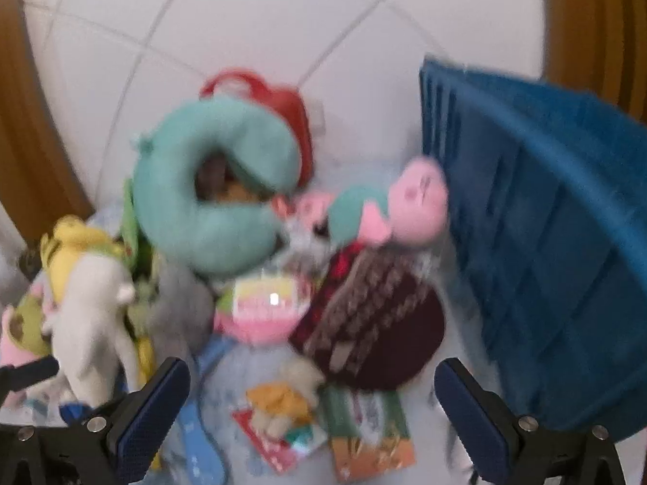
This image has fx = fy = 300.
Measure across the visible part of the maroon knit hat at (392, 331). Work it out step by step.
Actual span ~ 16.9 cm
Endpoints: (317, 291), (434, 353)
Span in the image = sqrt((434 - 317)**2 + (353 - 291)**2) = 132 px
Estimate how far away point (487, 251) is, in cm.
25.8
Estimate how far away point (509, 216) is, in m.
0.21
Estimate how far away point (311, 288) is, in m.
0.42
